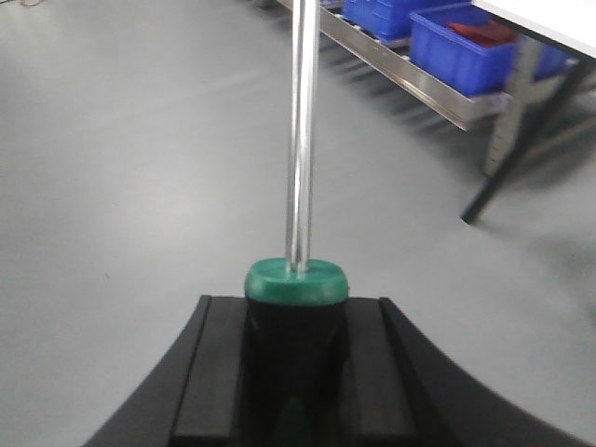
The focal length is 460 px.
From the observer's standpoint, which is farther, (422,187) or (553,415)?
(422,187)

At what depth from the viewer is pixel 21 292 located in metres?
1.483

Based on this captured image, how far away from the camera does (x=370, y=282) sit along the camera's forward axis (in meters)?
1.418

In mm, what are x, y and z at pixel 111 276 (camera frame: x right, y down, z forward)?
(-602, 220, 1509)

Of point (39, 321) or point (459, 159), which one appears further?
point (459, 159)

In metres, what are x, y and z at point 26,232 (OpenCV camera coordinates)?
(-0.962, 0.085, 1.663)

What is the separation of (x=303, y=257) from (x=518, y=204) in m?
1.665

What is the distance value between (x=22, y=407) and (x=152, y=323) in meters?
0.376

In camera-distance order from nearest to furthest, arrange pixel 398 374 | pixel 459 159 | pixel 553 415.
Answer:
pixel 398 374
pixel 553 415
pixel 459 159

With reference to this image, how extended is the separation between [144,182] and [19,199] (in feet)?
1.547

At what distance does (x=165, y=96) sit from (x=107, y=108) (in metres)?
0.270

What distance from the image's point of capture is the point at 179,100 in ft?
7.256

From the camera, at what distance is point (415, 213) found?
63.11 inches

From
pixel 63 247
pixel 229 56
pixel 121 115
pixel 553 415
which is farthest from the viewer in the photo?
pixel 229 56

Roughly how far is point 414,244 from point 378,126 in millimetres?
662

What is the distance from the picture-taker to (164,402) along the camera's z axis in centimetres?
7.5

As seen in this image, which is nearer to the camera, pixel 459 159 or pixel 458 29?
pixel 458 29

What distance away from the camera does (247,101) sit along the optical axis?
7.143 feet

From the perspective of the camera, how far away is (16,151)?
1.996 meters

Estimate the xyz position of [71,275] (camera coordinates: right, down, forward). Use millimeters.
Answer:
(-736, 218, 1522)

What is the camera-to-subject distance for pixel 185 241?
159.2 cm

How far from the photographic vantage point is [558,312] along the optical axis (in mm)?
1298

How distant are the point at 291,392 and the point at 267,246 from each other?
4.793 feet
